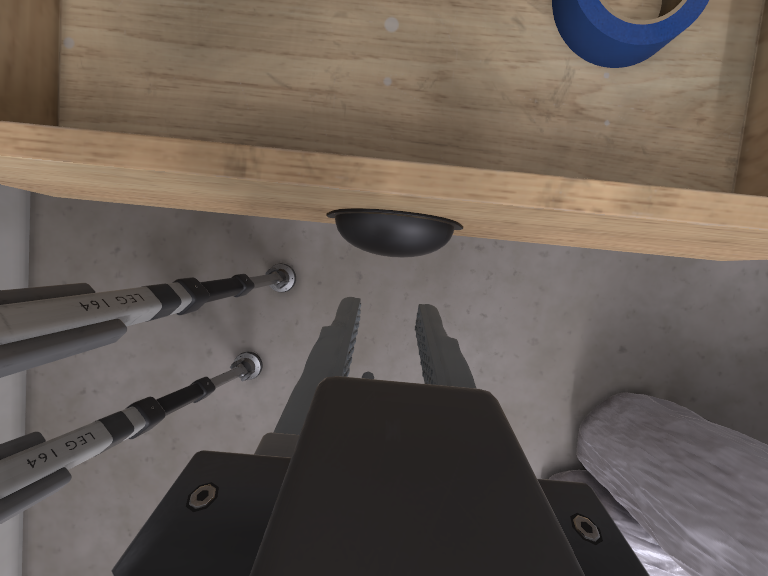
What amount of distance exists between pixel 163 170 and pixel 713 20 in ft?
1.443

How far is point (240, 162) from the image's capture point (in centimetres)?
14.4

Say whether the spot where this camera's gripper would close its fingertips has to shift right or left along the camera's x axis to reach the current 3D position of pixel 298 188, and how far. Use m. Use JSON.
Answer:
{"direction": "left", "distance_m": 0.048}

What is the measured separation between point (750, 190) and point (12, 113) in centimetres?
59.3

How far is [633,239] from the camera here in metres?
0.203

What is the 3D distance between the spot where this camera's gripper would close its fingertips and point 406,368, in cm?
87.0

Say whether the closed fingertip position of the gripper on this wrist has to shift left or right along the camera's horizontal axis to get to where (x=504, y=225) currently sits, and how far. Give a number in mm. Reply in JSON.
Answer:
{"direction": "right", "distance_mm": 81}

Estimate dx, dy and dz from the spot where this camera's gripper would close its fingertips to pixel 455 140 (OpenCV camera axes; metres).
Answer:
(0.060, -0.144, 0.078)

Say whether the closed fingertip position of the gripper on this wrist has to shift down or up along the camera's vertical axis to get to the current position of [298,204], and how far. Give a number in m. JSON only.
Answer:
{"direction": "up", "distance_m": 0.072}

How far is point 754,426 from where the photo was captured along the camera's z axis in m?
1.012

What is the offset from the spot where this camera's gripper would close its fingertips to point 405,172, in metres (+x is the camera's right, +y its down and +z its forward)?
(0.008, -0.074, -0.023)

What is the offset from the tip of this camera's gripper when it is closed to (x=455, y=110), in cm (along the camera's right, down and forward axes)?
(5.9, -16.9, 7.7)

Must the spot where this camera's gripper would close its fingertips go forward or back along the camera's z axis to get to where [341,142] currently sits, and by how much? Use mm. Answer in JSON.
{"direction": "forward", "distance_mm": 78}

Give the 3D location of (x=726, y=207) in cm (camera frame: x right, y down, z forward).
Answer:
(17.8, -4.2, 14.7)

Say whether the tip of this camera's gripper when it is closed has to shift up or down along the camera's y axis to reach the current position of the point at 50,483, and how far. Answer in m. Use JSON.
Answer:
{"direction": "down", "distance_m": 0.242}

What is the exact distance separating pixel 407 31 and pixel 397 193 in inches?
7.69

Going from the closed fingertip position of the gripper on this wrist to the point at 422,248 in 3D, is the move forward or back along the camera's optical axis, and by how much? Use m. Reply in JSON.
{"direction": "forward", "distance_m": 0.035}

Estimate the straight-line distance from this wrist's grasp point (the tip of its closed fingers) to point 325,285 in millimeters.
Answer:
832

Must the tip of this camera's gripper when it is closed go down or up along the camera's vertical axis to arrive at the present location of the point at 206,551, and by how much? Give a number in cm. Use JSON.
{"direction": "down", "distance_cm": 2.4}

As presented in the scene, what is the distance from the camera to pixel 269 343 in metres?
0.984
